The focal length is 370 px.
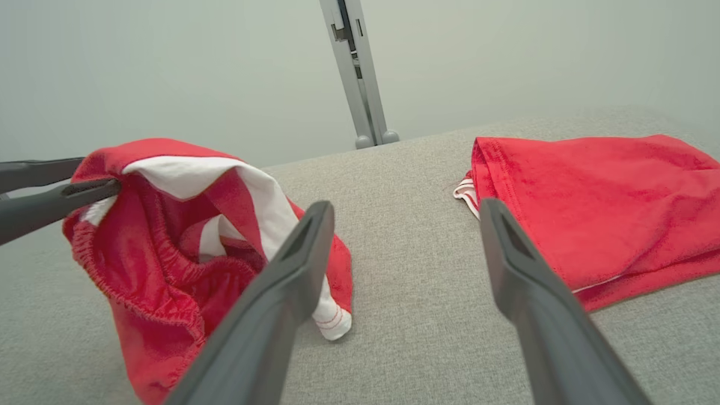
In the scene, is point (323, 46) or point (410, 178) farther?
point (323, 46)

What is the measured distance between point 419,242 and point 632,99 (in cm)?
79.6

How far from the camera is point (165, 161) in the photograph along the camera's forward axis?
20.8cm

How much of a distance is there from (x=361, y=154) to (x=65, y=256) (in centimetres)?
37.6

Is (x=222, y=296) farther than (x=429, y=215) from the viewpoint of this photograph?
No

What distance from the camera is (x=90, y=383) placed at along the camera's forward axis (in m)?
0.295

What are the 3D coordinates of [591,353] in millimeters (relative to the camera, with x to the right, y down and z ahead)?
(40, 26, 62)

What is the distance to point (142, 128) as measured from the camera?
0.923 m

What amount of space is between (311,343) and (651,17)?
0.921 meters

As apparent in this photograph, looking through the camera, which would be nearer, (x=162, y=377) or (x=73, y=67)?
(x=162, y=377)

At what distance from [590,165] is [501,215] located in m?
0.266

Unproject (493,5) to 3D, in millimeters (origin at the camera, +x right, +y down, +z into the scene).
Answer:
(278, -410, 725)

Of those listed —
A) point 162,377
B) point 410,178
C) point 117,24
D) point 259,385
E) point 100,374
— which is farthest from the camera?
point 117,24

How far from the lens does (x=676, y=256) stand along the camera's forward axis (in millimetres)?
234

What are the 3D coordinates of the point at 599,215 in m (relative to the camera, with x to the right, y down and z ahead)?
(0.185, 0.011, 0.270)

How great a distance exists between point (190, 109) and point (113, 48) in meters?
0.199

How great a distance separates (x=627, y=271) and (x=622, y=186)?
3.23 inches

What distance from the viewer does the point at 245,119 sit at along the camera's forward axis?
90.2 cm

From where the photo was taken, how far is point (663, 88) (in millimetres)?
773

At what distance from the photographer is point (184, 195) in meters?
0.214

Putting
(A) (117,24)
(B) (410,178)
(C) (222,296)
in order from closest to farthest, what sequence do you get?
(C) (222,296) → (B) (410,178) → (A) (117,24)

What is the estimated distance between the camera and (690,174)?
277 mm

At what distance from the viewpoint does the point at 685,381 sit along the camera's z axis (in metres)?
0.194
